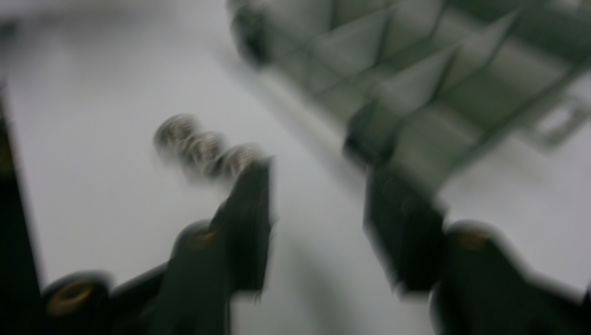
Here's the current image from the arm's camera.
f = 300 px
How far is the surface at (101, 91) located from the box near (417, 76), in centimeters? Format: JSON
{"value_cm": 20.1}
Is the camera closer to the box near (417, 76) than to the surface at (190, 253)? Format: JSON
{"value": false}
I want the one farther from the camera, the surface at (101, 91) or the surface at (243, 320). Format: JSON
{"value": "surface at (101, 91)"}
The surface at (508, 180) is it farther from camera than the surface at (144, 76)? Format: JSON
{"value": false}
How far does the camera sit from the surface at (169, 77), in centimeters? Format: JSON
{"value_cm": 21.3}
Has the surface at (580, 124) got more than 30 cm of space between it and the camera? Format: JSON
{"value": false}
